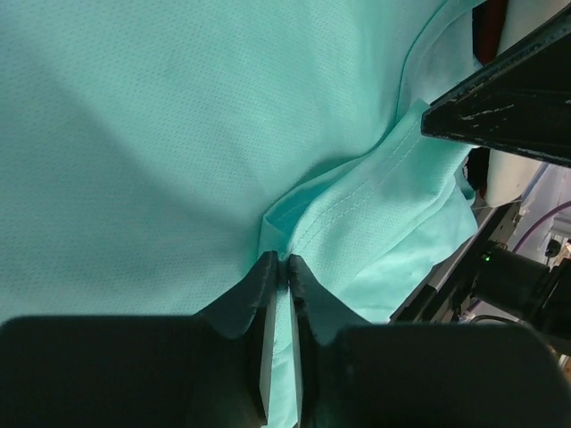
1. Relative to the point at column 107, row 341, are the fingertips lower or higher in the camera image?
higher
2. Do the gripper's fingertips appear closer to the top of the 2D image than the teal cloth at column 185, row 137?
no
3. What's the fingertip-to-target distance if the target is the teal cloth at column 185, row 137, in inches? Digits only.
2.5
